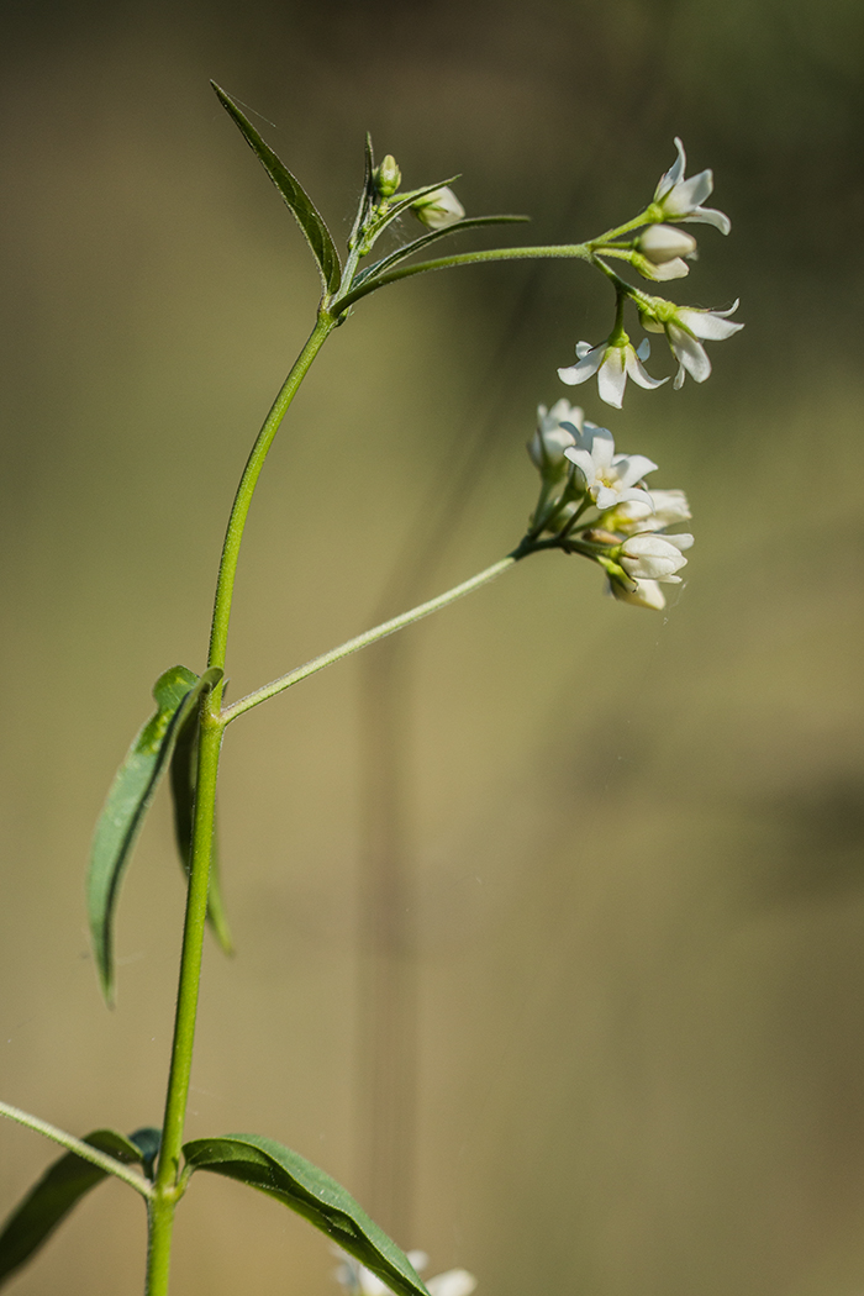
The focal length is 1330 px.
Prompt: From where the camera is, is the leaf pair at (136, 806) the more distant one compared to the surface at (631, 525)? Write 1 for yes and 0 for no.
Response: 0

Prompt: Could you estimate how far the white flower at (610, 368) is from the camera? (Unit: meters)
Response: 0.128m

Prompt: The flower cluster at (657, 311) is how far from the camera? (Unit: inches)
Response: 5.0in

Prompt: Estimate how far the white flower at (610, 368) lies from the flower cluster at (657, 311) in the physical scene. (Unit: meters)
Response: 0.007m

